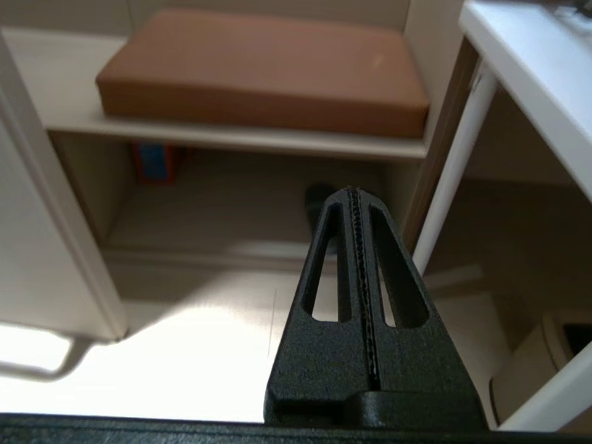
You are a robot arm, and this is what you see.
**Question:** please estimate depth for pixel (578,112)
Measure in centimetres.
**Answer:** The camera is 34.7 centimetres from pixel (578,112).

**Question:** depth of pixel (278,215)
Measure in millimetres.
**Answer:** 1151 millimetres.

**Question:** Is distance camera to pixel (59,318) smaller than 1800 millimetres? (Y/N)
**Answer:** Y

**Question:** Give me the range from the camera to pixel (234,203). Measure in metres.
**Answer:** Its depth is about 1.177 metres.

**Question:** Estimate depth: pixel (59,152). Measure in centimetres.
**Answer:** Roughly 85.1 centimetres from the viewpoint.

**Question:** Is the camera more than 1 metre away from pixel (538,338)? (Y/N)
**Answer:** N

